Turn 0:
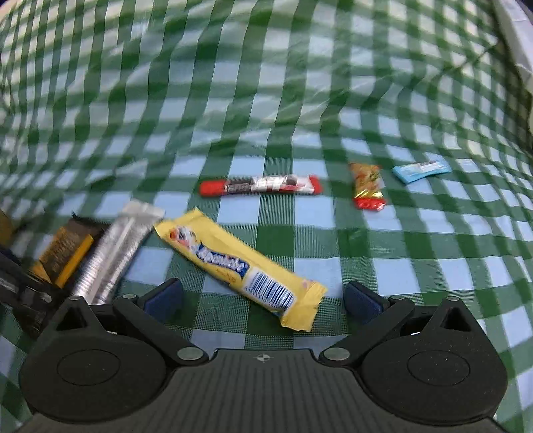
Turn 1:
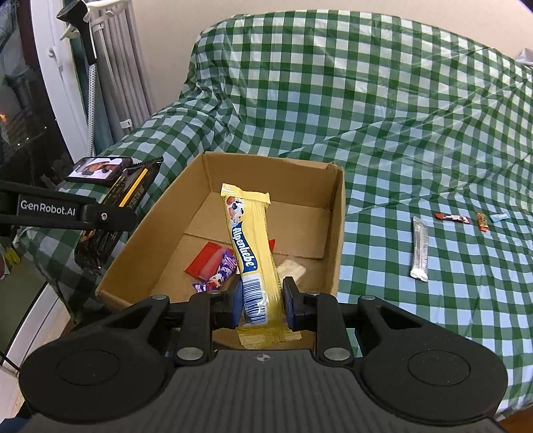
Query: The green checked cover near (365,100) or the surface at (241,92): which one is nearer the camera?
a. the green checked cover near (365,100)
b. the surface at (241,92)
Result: a.
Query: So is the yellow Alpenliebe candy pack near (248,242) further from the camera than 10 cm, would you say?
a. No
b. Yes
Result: b.
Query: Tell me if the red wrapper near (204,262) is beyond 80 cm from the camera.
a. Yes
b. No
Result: b.
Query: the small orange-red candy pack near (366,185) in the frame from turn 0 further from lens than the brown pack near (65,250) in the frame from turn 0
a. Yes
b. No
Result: a.
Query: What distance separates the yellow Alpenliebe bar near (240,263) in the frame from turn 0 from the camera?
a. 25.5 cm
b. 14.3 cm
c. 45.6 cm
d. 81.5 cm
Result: b.
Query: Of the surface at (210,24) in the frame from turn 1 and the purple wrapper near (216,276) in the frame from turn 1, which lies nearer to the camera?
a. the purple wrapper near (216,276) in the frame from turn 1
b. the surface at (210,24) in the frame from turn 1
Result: a.
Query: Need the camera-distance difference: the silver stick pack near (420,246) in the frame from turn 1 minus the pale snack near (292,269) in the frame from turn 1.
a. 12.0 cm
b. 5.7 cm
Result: b.
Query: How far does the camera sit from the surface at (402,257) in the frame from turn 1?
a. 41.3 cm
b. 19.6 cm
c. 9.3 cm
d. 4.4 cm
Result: a.
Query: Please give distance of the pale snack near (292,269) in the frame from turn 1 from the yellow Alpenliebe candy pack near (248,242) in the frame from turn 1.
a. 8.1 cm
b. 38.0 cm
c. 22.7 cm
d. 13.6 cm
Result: c.
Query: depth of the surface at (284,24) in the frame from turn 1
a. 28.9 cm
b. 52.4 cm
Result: b.
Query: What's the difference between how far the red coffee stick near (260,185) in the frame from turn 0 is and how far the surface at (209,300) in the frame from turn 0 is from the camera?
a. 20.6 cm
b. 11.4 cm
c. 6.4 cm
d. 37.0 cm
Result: c.
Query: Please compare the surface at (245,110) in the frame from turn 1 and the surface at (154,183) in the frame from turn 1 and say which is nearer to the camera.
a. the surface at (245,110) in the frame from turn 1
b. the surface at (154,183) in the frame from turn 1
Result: b.
